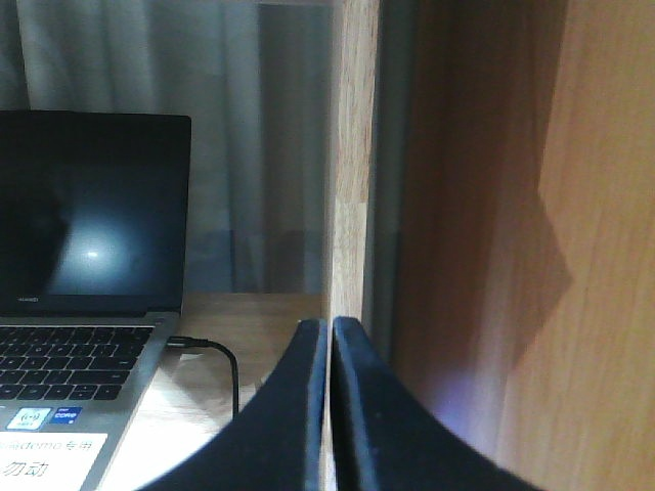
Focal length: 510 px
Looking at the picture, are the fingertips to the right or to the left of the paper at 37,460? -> Right
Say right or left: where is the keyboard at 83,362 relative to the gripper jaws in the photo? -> Left
